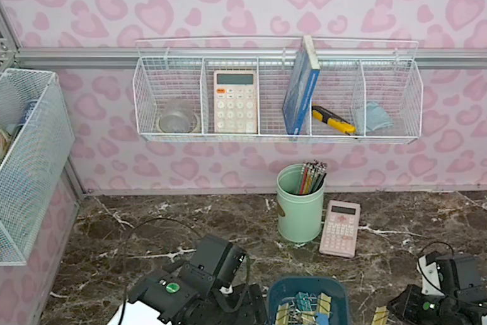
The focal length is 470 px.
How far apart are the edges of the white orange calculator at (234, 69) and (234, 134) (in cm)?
12.7
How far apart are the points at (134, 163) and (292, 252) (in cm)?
47.0
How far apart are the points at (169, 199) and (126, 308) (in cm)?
72.7
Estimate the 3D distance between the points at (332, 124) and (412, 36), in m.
0.242
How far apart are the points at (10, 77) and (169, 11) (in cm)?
33.3
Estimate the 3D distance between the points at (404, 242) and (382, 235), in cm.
5.3
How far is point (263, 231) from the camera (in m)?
1.155
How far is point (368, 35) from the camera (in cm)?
96.7
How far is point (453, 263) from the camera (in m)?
0.758
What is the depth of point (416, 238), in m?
1.133
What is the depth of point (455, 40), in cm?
96.8
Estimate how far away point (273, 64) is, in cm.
96.4
